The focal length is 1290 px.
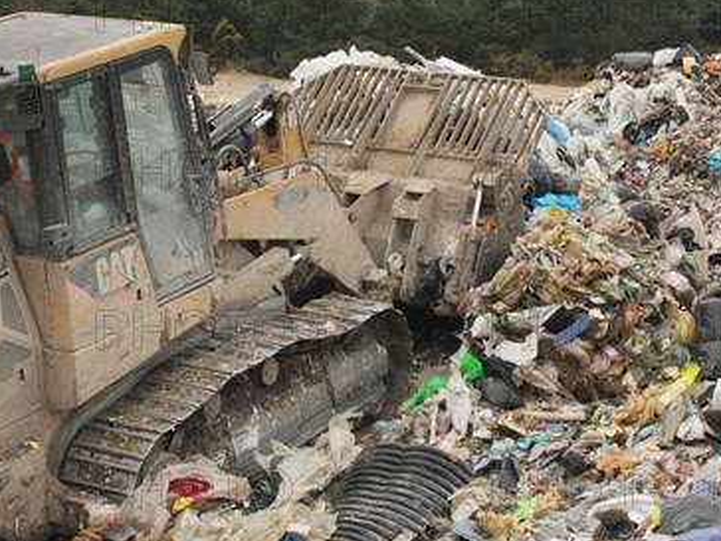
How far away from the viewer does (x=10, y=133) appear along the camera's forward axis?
5.29m

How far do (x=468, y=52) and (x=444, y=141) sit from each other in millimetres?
23678

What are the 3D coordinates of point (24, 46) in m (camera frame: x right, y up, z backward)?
(-1.51, 1.00, -5.71)

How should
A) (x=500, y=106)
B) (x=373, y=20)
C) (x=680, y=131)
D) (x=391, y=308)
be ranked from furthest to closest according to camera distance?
(x=373, y=20) → (x=680, y=131) → (x=500, y=106) → (x=391, y=308)

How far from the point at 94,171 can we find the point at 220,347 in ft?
4.53

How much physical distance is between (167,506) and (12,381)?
852 mm

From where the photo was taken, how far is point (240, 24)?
3240cm

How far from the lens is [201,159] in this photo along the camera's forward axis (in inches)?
246

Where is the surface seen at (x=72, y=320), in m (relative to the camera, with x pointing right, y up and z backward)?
(-1.23, -0.21, -5.50)

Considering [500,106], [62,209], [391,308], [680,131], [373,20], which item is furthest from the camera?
[373,20]

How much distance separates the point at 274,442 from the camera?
6.55 metres

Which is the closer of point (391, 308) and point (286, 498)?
point (286, 498)

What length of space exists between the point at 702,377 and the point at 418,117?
128 inches

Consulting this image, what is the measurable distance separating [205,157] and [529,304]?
2.68 metres

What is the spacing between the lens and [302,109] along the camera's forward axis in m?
10.4

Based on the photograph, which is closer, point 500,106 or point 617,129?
point 500,106

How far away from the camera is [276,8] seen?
3219 centimetres

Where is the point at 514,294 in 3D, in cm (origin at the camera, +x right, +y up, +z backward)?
(96, -15, -816)

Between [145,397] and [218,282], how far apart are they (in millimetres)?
730

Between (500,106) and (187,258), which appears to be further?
(500,106)

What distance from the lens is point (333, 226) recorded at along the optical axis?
26.6 ft

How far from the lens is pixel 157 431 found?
5.75m

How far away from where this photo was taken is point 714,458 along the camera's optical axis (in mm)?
6413
